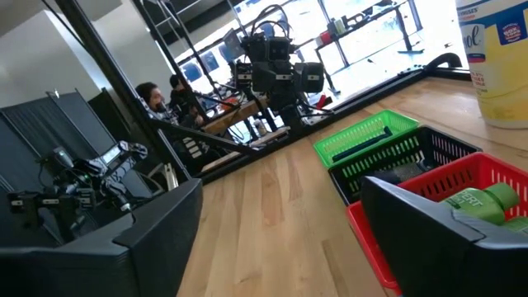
alignment offset from the gripper axis to the green bottle at pixel (484, 205) ... Right 18.9 cm, then down 7.6 cm
forward reach from the fingertips to the black basket at pixel (426, 144) ... 26.6 cm
the black basket at pixel (426, 144) left-right offset relative to the gripper ... Right 22.3 cm
the red basket at pixel (477, 170) distance from viewpoint ... 27.5 cm
the green bottle at pixel (484, 205) observed depth ... 23.9 cm
